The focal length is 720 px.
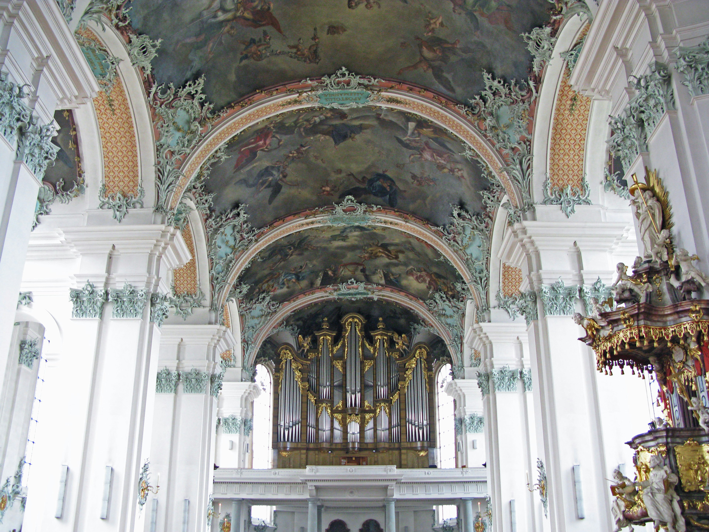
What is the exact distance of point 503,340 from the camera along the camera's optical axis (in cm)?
1783

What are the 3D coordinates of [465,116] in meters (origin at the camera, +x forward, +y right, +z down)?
(14.48, 2.22, -2.99)

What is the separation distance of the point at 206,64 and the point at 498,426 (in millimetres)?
10472

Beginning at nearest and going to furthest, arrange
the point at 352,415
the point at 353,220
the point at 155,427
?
the point at 155,427
the point at 353,220
the point at 352,415

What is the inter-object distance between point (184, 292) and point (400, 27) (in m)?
8.27

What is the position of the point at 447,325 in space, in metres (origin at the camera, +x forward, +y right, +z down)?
(24.48, 3.16, 2.01)

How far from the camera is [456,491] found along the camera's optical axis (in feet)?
75.4

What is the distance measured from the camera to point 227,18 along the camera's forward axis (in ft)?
42.3

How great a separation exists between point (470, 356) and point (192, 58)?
13.5 m

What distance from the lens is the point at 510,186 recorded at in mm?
13453

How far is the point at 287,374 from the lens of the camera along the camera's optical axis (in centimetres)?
2834

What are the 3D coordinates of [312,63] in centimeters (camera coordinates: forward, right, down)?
(1462, -85, -410)

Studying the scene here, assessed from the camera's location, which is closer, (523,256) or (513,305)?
(523,256)

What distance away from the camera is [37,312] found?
505 inches

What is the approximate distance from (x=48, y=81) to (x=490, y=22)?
25.4 feet

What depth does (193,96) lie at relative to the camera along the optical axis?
13820 millimetres

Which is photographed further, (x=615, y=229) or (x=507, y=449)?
(x=507, y=449)

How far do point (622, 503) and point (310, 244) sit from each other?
16.9m

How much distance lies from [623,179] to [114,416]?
8.60m

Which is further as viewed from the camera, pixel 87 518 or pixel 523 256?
pixel 523 256

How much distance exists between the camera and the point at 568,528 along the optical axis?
10.7 metres

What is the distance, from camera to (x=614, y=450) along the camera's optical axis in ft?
35.9

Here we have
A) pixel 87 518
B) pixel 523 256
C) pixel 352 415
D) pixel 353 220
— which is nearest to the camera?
pixel 87 518
